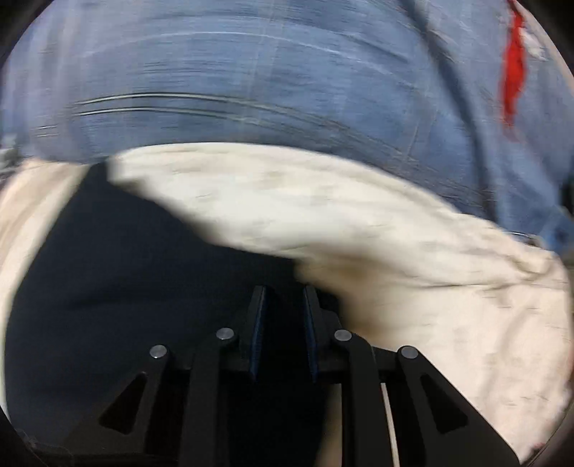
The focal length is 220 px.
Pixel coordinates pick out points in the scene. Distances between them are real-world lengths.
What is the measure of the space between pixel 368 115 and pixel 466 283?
0.189 m

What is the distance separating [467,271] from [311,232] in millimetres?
160

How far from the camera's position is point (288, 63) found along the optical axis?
16.2 cm

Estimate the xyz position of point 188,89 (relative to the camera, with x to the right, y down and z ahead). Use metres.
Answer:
(-0.100, -0.150, 0.176)

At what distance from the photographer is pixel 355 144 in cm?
19.8

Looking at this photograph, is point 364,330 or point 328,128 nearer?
point 364,330

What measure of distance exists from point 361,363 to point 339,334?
0.017 m

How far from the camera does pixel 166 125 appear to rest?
0.199m

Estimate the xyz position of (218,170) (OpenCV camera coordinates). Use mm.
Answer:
(-61, -58, 189)

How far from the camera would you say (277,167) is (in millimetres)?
196

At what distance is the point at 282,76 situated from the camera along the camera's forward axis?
16.9 cm

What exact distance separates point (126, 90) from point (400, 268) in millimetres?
344

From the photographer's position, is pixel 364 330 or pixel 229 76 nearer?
pixel 364 330

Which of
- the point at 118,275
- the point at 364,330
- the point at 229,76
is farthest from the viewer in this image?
the point at 229,76

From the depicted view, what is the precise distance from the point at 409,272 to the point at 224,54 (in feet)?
0.871

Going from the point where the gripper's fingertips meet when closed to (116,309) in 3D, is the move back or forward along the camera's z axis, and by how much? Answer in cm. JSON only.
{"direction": "back", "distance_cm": 2.8}

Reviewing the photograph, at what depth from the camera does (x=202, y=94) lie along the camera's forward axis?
0.592 feet

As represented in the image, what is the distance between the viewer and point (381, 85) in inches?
6.34

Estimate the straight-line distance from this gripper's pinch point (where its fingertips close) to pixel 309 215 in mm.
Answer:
69

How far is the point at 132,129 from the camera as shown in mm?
199

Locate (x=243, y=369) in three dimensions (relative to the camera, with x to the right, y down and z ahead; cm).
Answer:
(-1.4, 4.4, 6.2)

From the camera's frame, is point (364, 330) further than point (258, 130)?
No

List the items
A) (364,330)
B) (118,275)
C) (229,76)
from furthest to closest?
(229,76), (364,330), (118,275)

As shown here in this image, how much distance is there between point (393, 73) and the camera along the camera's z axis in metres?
0.151

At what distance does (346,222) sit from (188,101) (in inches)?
7.80

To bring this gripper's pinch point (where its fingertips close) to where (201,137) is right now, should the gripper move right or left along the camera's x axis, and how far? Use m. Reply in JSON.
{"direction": "left", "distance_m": 0.091}

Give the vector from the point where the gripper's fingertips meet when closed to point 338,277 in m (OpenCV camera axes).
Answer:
(0.037, -0.005, 0.026)
